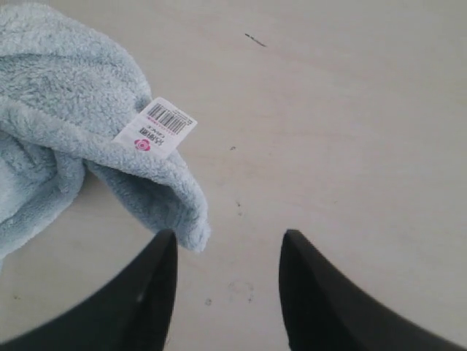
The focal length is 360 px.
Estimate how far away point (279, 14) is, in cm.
24.8
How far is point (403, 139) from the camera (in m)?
0.228
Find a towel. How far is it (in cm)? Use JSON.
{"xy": [74, 88], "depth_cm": 20.1}
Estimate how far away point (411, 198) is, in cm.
22.1
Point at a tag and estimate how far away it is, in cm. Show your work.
Location: (161, 127)
Edge pixels: (137, 115), (175, 149)
Size in pixels = sqrt((175 - 137)^2 + (149 - 115)^2) = 51 px
Real size: about 2.9 cm
Distance from the camera = focal length * real size / size in pixels = 360 * 2.9 / 51 = 20.5 cm
